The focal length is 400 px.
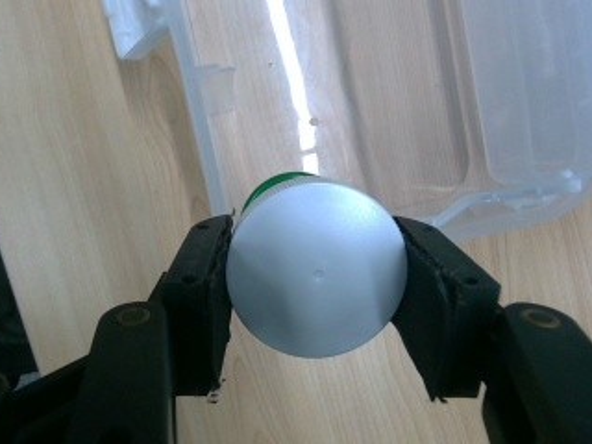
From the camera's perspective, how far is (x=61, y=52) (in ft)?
0.825

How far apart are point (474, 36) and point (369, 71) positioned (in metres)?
0.081

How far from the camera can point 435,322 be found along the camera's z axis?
0.078 m

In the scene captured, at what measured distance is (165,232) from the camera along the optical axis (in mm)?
272

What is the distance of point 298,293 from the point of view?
0.087 metres

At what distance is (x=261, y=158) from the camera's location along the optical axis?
0.276 meters

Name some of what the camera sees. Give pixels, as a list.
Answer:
- green band (272, 184)

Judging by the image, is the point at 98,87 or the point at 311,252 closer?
the point at 311,252

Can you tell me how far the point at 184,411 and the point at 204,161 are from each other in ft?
0.586

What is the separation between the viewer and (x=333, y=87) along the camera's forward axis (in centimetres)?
27.8

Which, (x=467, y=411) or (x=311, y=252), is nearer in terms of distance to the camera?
(x=311, y=252)

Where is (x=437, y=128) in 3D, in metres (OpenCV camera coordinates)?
(0.101, -0.067, 0.293)

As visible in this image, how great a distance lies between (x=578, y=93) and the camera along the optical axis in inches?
12.08

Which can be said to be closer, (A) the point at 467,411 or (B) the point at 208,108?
(B) the point at 208,108

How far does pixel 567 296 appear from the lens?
0.320 metres

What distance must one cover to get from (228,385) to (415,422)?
0.146 metres

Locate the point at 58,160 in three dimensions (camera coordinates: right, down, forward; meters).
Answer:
(-0.158, -0.041, 0.257)
